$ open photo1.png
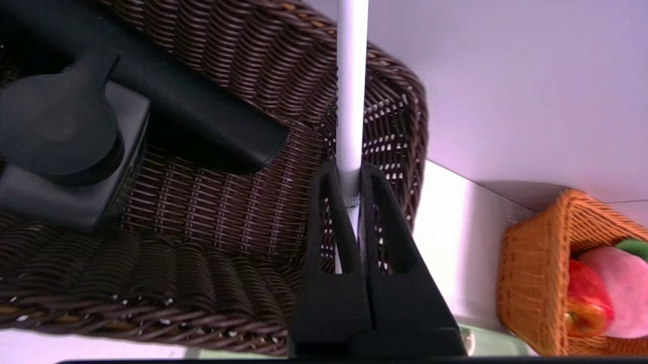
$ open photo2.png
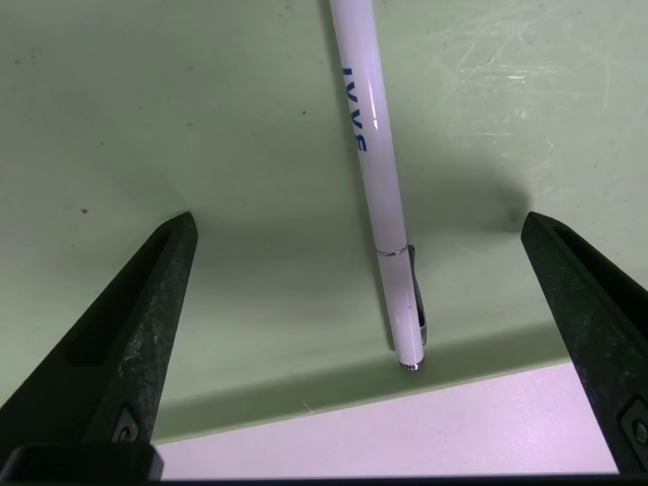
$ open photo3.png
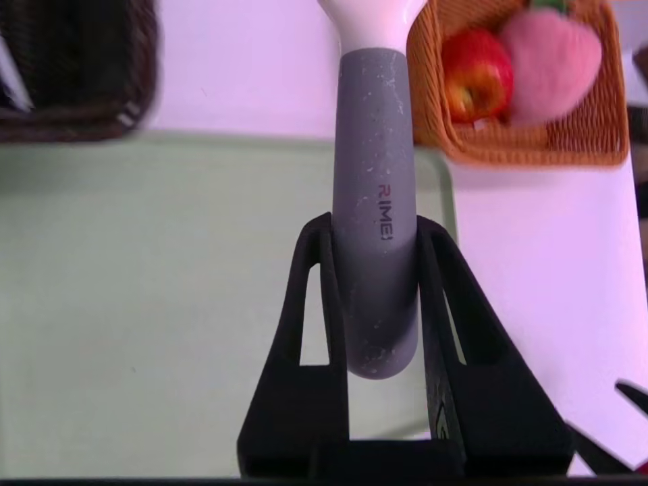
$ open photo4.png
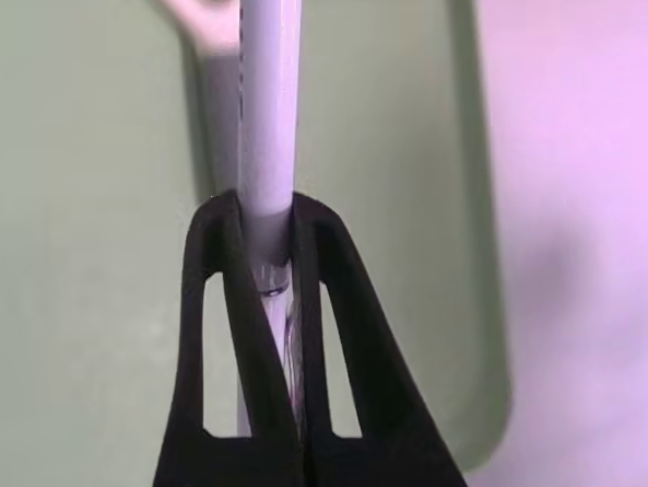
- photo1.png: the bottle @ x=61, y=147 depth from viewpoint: 11 cm.
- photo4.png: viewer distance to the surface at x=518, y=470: 39 cm.
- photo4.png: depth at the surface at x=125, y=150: 25 cm.
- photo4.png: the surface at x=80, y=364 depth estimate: 25 cm.
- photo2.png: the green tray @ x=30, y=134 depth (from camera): 11 cm.
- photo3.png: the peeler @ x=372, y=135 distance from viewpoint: 12 cm.
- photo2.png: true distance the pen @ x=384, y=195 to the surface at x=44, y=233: 10 cm.
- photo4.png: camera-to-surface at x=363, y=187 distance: 32 cm.
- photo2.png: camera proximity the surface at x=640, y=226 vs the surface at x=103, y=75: The surface at x=103, y=75.
